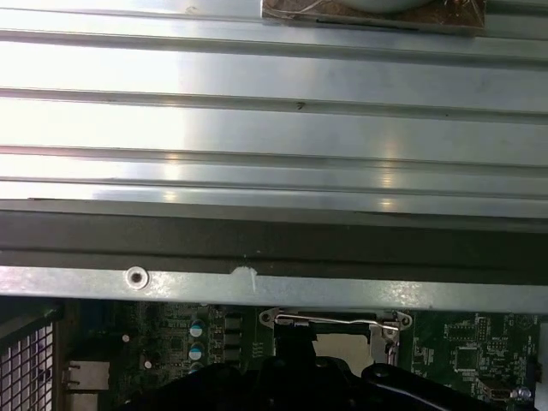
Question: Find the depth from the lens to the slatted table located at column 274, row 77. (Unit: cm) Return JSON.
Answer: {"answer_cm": 24.8}

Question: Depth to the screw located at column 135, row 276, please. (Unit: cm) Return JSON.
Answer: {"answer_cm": 7.4}

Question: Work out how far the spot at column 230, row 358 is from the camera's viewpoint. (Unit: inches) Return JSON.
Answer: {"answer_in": 8.8}

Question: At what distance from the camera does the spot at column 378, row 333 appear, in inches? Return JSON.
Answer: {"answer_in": 8.9}

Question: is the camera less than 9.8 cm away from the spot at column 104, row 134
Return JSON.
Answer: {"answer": false}

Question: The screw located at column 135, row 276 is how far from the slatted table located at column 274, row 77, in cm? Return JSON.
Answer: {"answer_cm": 21.0}

